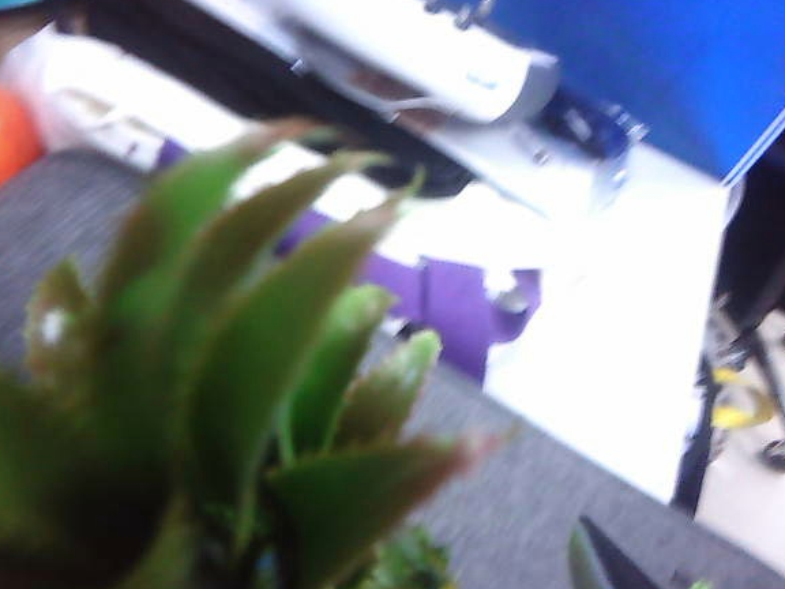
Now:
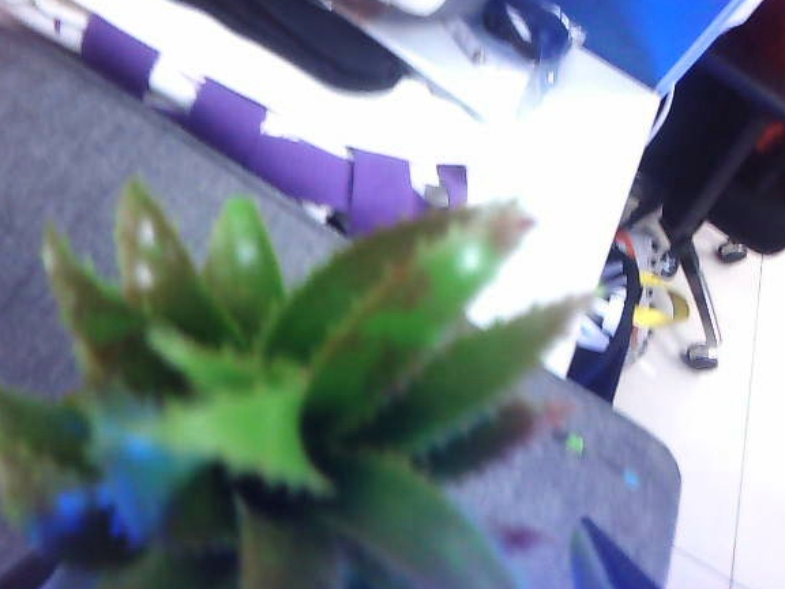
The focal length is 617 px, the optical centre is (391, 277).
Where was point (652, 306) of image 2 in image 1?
[724, 402]
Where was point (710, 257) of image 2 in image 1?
[778, 345]
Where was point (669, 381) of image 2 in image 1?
[751, 483]
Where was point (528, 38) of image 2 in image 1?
[587, 137]
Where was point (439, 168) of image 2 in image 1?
[513, 273]
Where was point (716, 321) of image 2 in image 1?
out of view
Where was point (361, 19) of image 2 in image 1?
[426, 129]
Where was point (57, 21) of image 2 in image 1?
[132, 146]
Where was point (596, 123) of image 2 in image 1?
[668, 218]
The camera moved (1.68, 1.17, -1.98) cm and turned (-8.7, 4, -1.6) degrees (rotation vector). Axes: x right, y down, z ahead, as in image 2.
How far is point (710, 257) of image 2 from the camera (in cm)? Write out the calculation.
Match in image 1: (778, 345)
Lens distortion: small
With the camera's turn undone = (778, 345) rotated by (8.7, -4, 1.6) degrees = (718, 260)
Parallax in x = 718 - 710 = 8 px, too small to triangulate
Estimated depth ≈ 195.9 cm
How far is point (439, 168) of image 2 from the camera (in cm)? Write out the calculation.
Match in image 1: (513, 273)
Lens distortion: small
With the camera's turn undone = (513, 273) rotated by (8.7, -4, 1.6) degrees = (471, 182)
Parallax in x = 471 - 439 = 32 px
Pixels from centre = 471 - 391 = 80 px
Depth = (focal length × move right - pixels from centre × move ahead) / parallax = (617 × 1.68 - 80 × (-1.98)) / 32 = (1036.56 - (-158.4)) / 32 = 1194.96 / 32 = 37.3 cm
